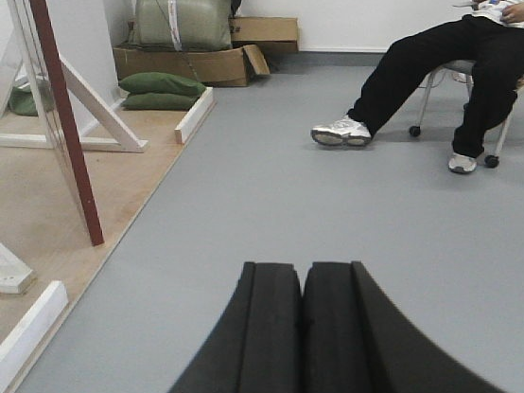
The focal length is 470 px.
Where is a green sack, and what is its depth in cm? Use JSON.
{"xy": [144, 82], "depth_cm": 266.7}
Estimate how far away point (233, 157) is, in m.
2.21
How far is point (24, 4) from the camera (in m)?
1.43
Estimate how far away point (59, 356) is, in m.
1.21
